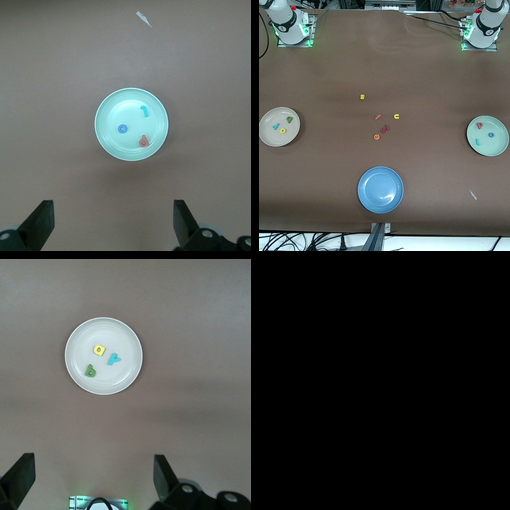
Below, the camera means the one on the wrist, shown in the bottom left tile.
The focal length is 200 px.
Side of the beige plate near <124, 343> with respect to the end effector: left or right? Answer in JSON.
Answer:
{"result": "right"}
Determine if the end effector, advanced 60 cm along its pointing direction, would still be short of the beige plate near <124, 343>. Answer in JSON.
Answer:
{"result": false}
